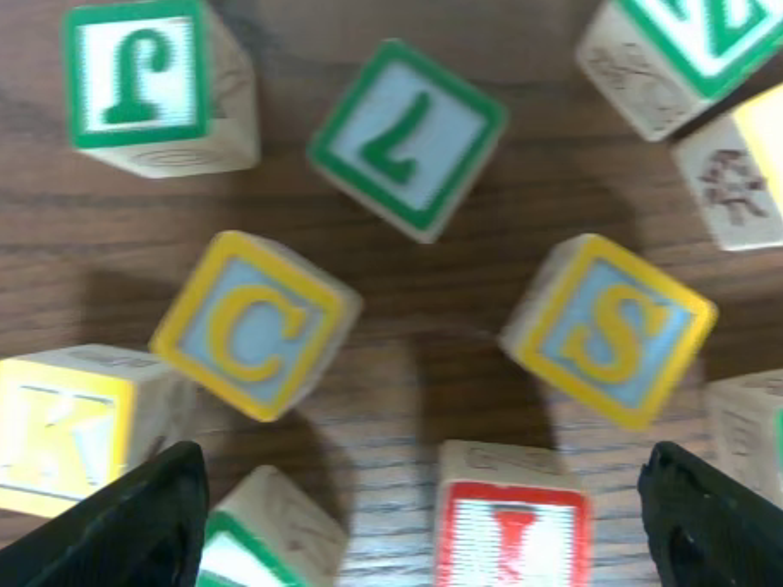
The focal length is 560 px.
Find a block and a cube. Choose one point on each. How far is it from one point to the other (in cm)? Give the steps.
Block: pixel (406, 141), depth ≈ 11.2 cm
Cube: pixel (608, 326), depth ≈ 11.0 cm
Difference across the image ≈ 5.5 cm
Depth difference = 11.2 - 11.0 = 0.2 cm
Distance = √(difference across the image² + depth difference²) = √(5.5² + 0.2²) = 5.5 cm
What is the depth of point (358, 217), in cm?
14.2
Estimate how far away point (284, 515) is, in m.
0.124
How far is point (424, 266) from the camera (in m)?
0.141
